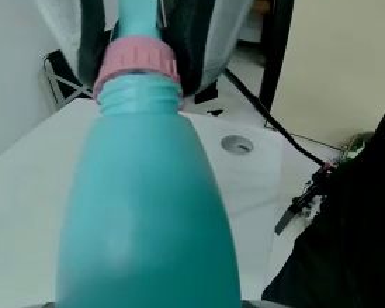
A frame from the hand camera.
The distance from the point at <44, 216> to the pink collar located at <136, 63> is 345 millimeters.
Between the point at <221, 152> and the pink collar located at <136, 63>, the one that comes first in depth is the pink collar located at <136, 63>.
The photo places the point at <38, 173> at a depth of 361 millimeters.
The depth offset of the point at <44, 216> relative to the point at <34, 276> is 80 millimeters.
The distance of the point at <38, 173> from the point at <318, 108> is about 1998 millimeters.
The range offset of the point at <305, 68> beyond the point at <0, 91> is 744 millimeters.
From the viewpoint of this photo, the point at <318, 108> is 1753 millimeters away.
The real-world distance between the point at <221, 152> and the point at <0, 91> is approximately 1189 millimeters.
